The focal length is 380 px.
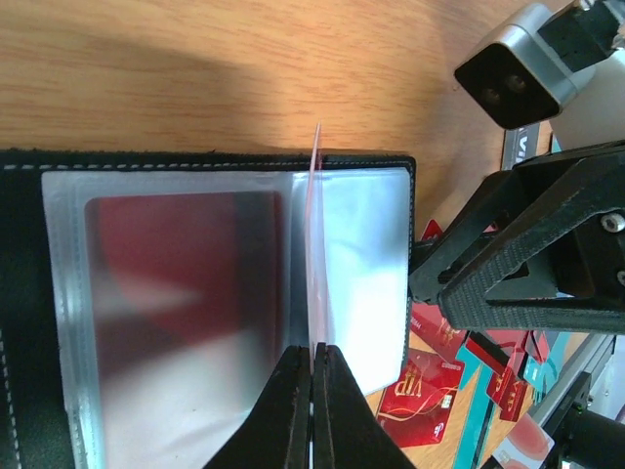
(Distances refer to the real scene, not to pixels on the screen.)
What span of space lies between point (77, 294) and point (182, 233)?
29mm

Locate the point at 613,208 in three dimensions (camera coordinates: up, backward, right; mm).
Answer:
(8, -126, 102)

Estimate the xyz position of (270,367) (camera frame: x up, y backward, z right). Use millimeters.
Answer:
(-48, -133, -13)

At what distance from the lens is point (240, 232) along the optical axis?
117 mm

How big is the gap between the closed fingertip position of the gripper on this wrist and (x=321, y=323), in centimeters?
4.4

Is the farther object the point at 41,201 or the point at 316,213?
the point at 316,213

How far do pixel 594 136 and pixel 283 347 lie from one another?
15.1 centimetres

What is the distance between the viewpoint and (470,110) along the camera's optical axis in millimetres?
209

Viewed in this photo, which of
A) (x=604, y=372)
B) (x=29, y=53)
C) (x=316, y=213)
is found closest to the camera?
(x=29, y=53)

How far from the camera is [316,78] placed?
13.3 cm

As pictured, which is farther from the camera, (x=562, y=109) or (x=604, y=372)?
(x=604, y=372)

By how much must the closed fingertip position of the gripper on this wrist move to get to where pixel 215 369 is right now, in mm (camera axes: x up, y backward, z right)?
(-9, -23, -30)

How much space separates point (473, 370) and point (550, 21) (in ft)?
0.698

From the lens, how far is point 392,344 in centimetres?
17.2

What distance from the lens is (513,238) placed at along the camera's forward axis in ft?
0.443

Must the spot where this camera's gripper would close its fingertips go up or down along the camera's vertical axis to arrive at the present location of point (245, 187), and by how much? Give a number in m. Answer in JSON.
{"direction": "up", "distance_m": 0.047}

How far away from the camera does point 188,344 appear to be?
11.1cm

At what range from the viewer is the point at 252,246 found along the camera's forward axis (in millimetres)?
121

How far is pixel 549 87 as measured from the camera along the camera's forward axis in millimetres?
146

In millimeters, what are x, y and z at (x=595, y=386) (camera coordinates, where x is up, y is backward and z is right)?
(-239, -585, 442)

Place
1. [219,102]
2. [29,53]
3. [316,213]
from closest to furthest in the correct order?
[29,53] < [219,102] < [316,213]

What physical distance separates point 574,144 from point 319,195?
12.1 cm

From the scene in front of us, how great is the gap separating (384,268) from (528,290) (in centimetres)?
7.9

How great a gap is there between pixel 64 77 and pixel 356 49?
0.100 meters

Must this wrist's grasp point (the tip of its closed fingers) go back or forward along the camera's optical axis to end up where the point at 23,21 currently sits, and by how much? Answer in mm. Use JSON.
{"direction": "back", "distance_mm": 17}

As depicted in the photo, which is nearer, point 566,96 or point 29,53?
point 29,53

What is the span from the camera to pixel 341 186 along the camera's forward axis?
0.140 metres
